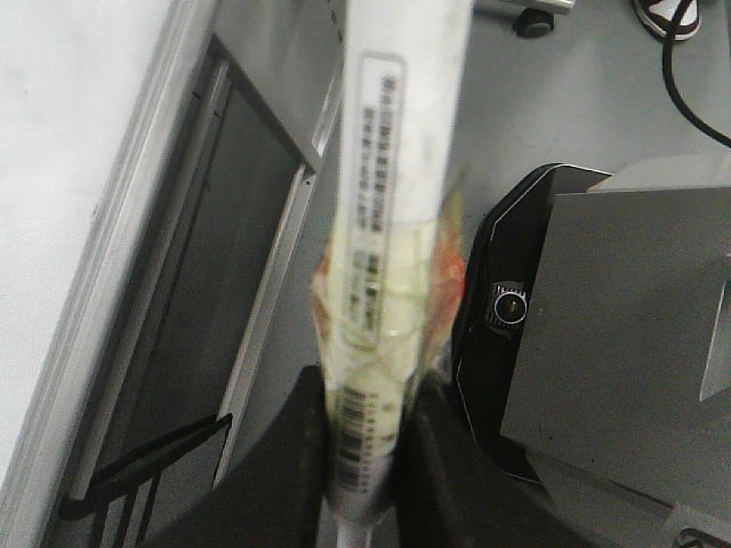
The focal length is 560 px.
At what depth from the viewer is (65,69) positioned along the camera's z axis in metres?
0.214

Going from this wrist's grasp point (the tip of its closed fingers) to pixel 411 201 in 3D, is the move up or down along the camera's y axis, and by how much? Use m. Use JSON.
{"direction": "up", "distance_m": 0.040}

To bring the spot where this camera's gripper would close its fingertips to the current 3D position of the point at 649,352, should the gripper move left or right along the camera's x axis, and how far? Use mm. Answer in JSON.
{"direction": "right", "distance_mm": 277}

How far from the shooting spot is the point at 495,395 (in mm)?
892

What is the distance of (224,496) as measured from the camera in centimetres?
7.0

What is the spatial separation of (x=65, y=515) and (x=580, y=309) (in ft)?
1.883

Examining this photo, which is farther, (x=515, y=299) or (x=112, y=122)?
(x=515, y=299)

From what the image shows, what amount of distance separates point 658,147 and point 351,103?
1137 mm

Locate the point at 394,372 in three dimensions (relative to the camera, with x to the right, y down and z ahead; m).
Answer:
(0.005, 0.020, 0.092)

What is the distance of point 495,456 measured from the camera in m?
0.892

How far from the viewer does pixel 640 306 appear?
1.920ft

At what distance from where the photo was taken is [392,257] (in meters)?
0.082

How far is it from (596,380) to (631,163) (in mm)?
579

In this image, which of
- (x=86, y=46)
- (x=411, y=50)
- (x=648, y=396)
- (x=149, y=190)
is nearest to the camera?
(x=411, y=50)

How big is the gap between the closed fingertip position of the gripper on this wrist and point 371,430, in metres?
0.020

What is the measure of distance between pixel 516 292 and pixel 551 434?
0.750 feet

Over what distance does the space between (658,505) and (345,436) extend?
0.533 meters

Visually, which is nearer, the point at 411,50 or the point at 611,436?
the point at 411,50

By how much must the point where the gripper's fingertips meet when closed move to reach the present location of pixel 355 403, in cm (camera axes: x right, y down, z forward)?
(-0.1, -0.8, -2.2)

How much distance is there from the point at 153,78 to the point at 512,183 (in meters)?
0.909

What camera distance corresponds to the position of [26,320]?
0.221m

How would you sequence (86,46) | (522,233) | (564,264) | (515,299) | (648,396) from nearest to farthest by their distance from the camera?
(86,46), (648,396), (564,264), (515,299), (522,233)

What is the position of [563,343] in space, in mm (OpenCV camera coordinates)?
(250, 116, 716)

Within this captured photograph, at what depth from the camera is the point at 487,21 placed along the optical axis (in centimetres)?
110.7

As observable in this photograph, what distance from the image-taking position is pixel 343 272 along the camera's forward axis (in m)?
0.085

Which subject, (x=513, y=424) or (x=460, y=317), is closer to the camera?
(x=513, y=424)

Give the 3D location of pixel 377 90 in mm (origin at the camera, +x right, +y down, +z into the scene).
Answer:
(1, -20, 72)
